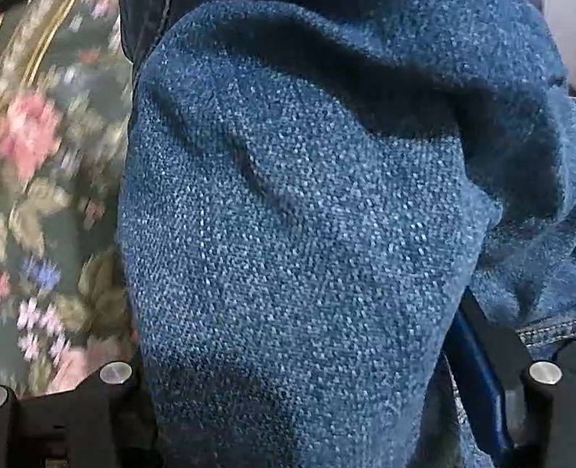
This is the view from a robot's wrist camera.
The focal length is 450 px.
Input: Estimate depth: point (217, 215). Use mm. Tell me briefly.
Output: Close to 89mm.
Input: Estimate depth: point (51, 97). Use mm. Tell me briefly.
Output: Close to 284mm.
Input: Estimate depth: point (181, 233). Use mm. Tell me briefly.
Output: Close to 89mm.
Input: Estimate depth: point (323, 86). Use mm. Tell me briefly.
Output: Close to 91mm.
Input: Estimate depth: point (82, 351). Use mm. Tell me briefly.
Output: Close to 260mm.
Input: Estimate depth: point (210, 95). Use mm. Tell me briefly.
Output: Close to 91mm.
